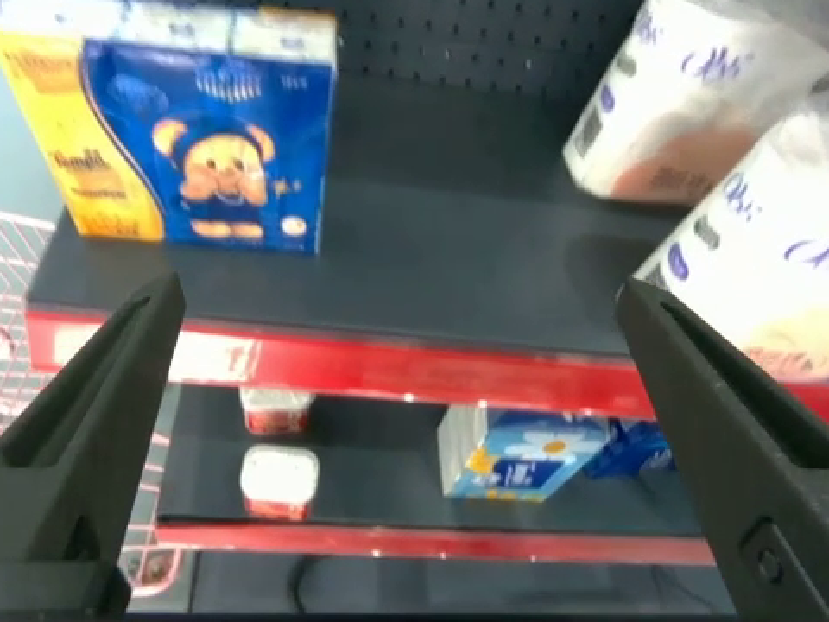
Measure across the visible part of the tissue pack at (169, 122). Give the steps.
Actual span ≈ 16.1 cm
Endpoints: (24, 112), (327, 133)
Span in the image = √((327 - 24)² + (133 - 112)²) = 304 px
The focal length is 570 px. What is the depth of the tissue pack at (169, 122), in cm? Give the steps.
Distance = focal length × actual span / span in the image = 570 × 16.1 / 304 = 30.2 cm
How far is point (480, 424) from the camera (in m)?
0.605
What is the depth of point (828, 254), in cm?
28.9
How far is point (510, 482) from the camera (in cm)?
68.7
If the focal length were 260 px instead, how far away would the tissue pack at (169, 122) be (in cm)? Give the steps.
Distance = focal length × actual span / span in the image = 260 × 16.1 / 304 = 13.8 cm
